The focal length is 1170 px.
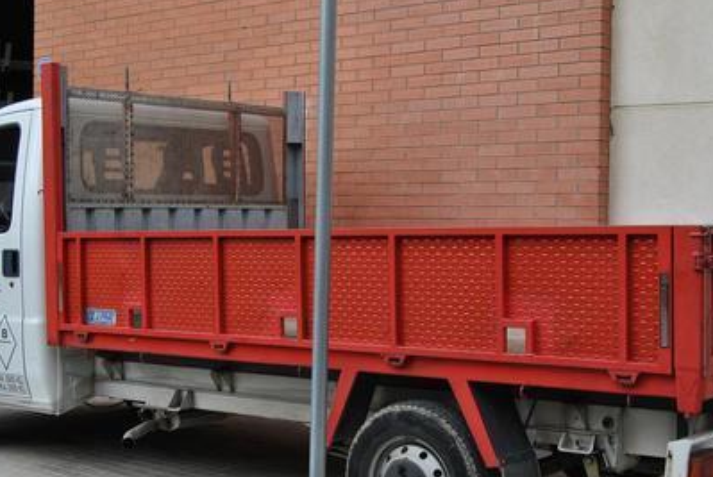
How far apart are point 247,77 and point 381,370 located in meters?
5.06

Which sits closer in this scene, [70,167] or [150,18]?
[70,167]

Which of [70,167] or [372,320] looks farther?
[70,167]

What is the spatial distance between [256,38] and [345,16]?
3.43 ft

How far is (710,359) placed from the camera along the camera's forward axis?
471cm

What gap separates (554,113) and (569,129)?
16cm

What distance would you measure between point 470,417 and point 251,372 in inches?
69.0

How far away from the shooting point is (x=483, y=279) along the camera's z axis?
5288 mm

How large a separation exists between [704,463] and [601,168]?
3.44 meters

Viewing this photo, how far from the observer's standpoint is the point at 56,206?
7.31 meters

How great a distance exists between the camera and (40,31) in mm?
12133

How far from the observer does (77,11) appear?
1171 centimetres

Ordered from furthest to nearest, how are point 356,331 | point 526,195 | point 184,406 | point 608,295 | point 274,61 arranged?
point 274,61, point 526,195, point 184,406, point 356,331, point 608,295

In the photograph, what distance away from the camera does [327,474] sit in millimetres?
7576

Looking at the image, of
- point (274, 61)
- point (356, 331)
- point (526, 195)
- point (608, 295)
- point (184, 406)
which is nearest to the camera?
point (608, 295)

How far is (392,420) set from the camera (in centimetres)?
558

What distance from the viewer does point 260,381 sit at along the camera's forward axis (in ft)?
22.0

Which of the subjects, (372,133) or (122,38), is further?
(122,38)

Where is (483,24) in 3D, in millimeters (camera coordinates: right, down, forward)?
(921, -1556, 8582)

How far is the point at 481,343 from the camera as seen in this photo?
532 centimetres

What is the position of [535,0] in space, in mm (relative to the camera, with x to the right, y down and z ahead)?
(1252, -1665, 8292)

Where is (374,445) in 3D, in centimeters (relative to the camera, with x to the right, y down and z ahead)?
(9, 100, 562)

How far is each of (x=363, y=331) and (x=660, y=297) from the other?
5.21 ft
